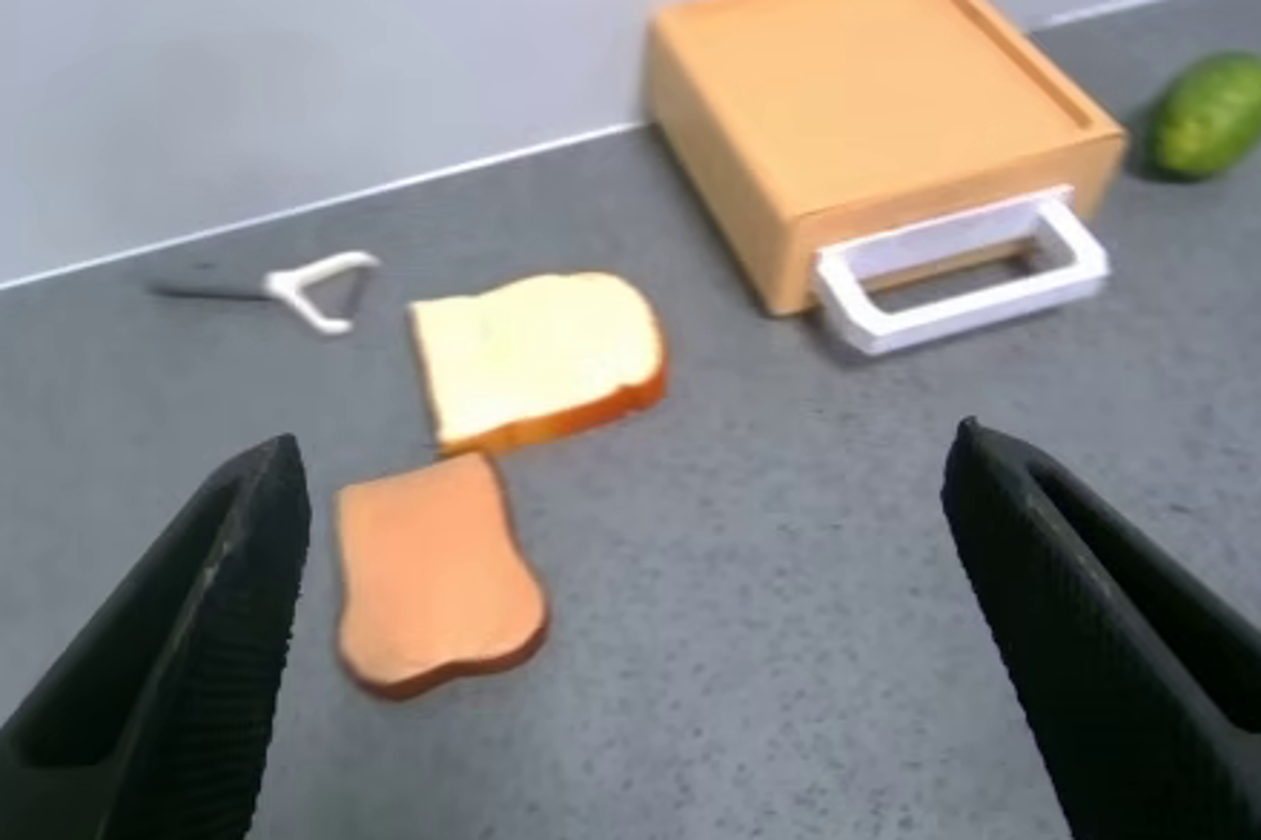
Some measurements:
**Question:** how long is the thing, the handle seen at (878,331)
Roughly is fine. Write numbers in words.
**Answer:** Fifteen centimetres

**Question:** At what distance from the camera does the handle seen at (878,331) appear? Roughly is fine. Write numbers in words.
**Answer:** Forty-seven centimetres

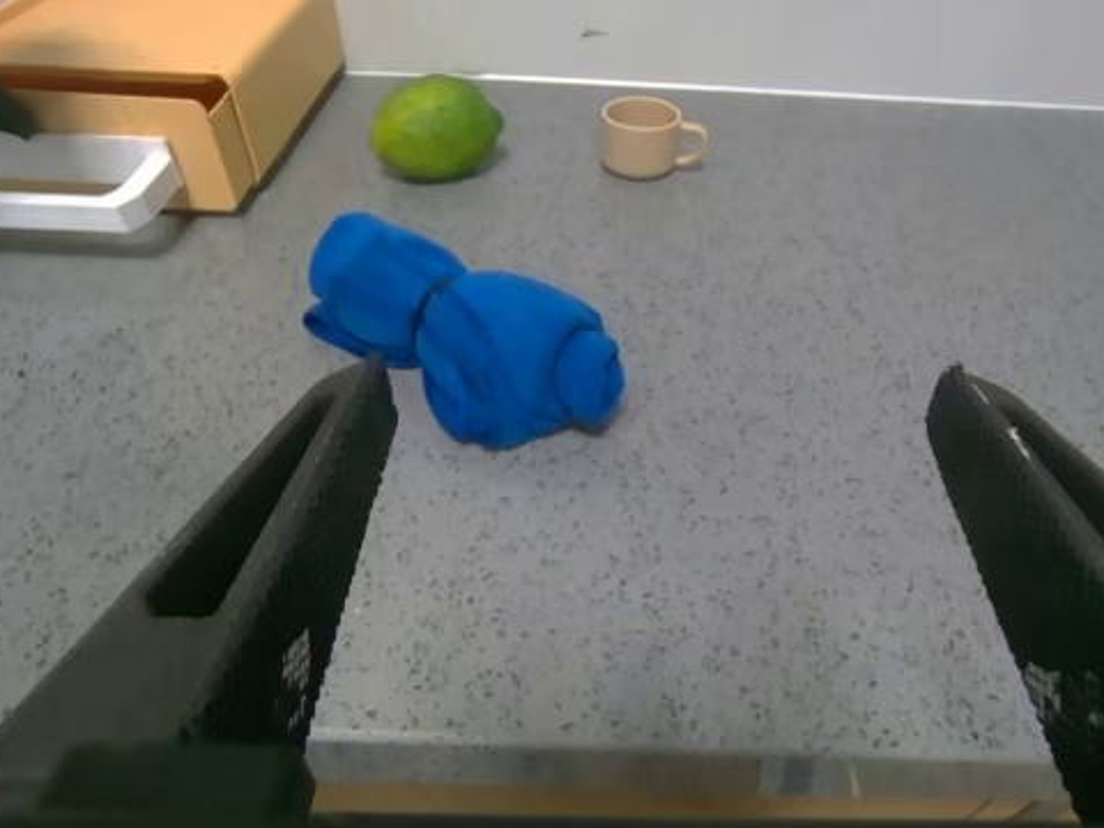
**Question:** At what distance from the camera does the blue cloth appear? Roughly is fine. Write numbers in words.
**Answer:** Thirty-two centimetres

